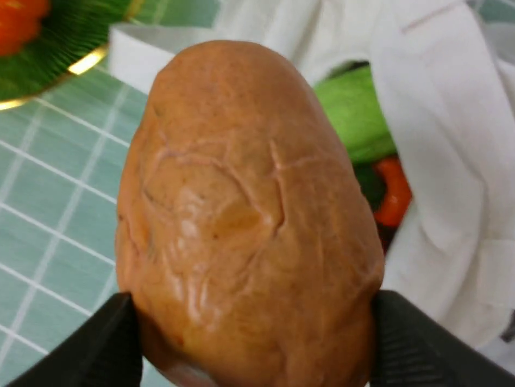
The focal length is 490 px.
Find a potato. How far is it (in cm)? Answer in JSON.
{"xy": [248, 213], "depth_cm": 9.4}
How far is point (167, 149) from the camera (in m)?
0.103
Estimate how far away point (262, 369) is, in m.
0.091
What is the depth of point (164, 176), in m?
0.101
